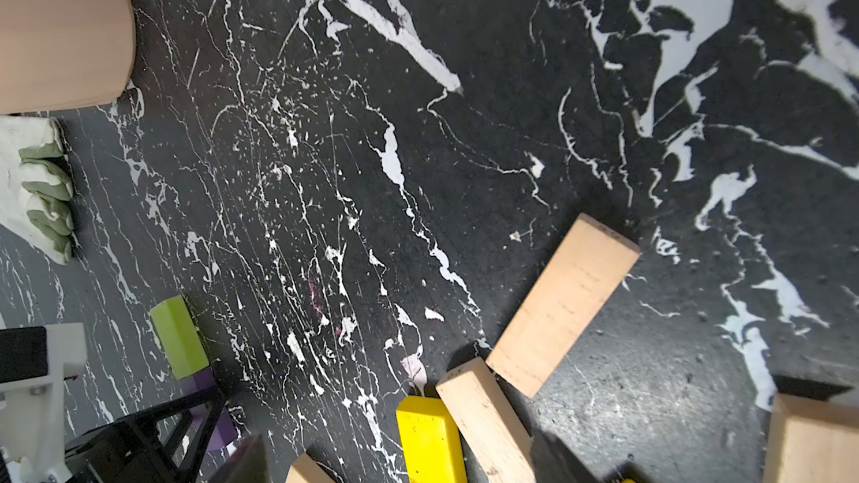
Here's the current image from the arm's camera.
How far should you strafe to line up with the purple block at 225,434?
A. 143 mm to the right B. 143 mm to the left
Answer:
B
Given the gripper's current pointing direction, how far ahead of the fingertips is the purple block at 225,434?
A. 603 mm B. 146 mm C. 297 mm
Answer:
B
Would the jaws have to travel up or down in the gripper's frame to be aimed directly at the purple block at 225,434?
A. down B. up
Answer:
A
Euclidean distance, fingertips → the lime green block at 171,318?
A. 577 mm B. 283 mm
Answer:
B
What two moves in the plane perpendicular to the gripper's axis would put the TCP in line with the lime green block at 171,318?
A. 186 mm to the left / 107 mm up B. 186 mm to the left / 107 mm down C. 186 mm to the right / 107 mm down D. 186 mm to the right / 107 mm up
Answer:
B
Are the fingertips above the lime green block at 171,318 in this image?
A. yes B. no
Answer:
B
